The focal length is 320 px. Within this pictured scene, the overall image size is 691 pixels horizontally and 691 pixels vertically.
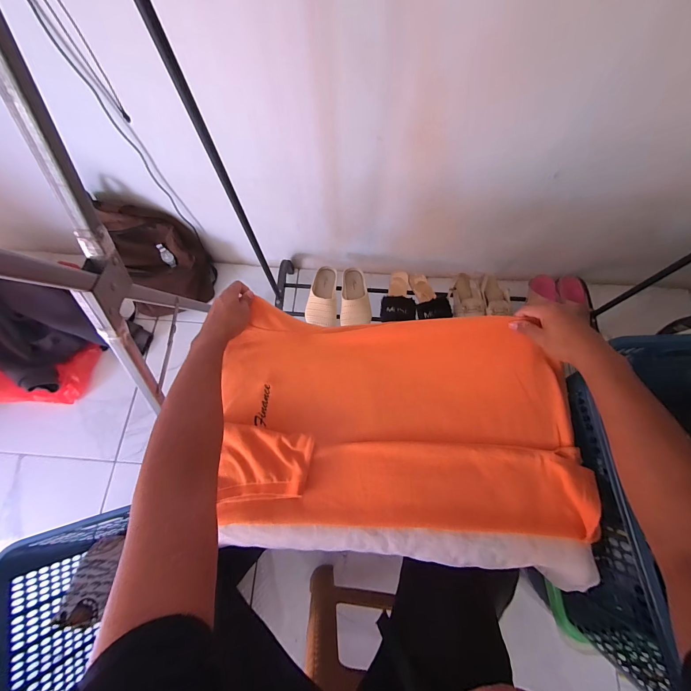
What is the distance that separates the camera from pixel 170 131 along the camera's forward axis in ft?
2.759

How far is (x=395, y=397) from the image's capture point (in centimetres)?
56.0

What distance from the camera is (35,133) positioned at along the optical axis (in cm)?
28.1

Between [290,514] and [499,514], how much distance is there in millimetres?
324

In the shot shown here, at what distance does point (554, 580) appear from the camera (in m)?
0.542

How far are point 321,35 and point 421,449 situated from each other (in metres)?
0.748

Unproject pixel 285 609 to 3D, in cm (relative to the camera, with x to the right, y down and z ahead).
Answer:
(-19.8, 86.6, 105.7)

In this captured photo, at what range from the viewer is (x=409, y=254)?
3.971 feet

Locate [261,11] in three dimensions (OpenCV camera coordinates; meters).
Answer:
(-0.142, -0.568, 0.547)

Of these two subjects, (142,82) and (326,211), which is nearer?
(142,82)

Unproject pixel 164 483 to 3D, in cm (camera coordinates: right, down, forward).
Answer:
(-17.3, 13.2, 30.8)

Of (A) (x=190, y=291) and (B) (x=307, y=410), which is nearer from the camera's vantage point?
(B) (x=307, y=410)

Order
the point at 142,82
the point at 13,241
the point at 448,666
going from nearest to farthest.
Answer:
the point at 448,666 < the point at 142,82 < the point at 13,241

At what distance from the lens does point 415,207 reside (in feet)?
3.287

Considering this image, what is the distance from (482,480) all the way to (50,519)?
145.6 cm

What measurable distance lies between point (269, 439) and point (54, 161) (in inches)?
16.37

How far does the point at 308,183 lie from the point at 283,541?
2.789 ft

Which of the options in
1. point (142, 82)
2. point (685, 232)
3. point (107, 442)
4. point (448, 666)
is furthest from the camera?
point (107, 442)

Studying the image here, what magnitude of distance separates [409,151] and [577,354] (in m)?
0.621

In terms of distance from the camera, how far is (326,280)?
3.659 ft

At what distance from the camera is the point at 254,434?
1.684 feet

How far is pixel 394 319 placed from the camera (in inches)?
41.41

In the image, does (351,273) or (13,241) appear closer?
(351,273)
